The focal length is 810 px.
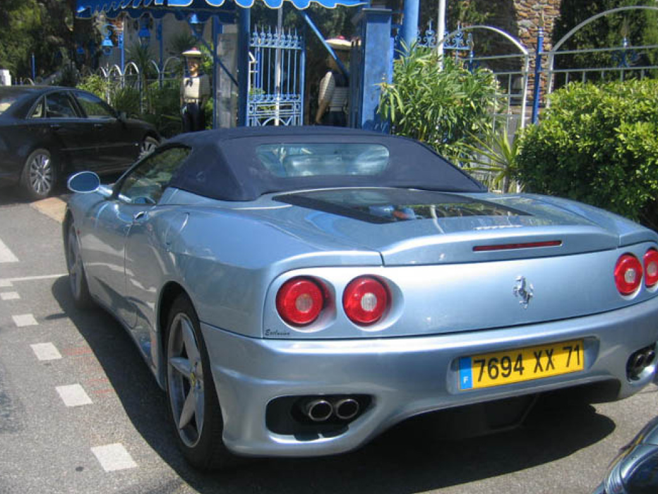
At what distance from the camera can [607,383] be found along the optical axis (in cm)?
321

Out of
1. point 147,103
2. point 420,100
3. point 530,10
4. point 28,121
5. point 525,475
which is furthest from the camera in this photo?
point 530,10

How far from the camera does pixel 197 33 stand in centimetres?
1051

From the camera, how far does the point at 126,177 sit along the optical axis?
16.2 ft

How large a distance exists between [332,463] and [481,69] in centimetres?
566

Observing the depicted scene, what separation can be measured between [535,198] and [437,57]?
194 inches

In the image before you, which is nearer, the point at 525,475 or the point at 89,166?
the point at 525,475

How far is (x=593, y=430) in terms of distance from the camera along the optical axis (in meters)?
3.75

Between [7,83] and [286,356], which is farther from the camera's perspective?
[7,83]

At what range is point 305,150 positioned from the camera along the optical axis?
13.5 feet

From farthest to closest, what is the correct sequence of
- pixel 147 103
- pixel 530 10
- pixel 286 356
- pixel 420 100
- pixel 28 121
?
pixel 530 10 → pixel 147 103 → pixel 28 121 → pixel 420 100 → pixel 286 356

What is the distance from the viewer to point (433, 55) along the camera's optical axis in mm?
8561

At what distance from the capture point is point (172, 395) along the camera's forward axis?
348 centimetres

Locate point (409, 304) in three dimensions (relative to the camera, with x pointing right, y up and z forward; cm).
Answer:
(28, -20, 278)

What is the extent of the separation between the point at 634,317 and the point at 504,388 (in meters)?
0.67

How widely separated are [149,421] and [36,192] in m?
7.41

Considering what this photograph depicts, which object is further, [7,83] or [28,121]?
[7,83]

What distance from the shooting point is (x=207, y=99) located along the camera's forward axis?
13741 millimetres

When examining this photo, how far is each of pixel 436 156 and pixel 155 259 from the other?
166cm

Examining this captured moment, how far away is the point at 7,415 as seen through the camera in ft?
12.9

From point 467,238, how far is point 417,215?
14.9 inches

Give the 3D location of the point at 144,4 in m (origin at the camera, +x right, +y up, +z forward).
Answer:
(-2.03, 2.66, 8.98)

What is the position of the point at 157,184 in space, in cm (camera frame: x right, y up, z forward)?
(-92, 34, 439)
